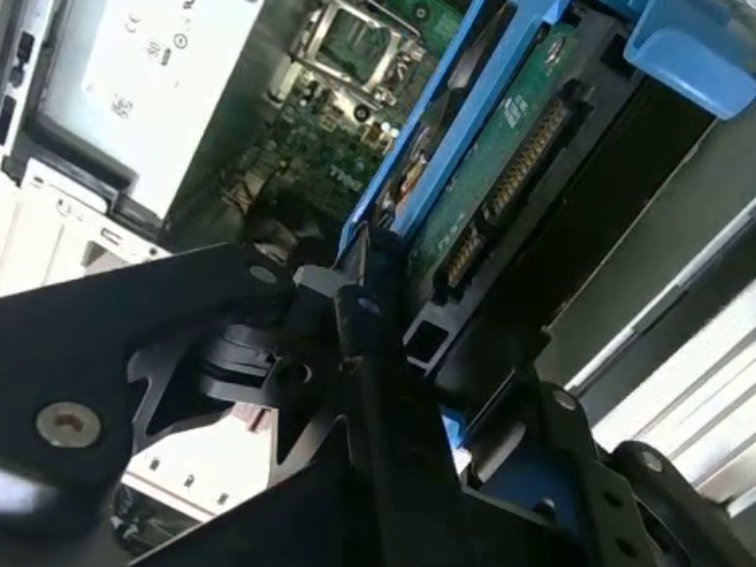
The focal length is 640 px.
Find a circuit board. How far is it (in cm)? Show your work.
Pixel: (532, 120)
Edges: (427, 272), (576, 39)
Size in the image = sqrt((576 - 427)**2 + (272 - 39)**2) = 277 px
Physical size ~ 5.2 cm
Distance = focal length * physical size / size in the image = 640 * 5.2 / 277 = 12.0 cm
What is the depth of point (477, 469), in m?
0.125
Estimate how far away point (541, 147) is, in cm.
11.4
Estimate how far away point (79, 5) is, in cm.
29.0
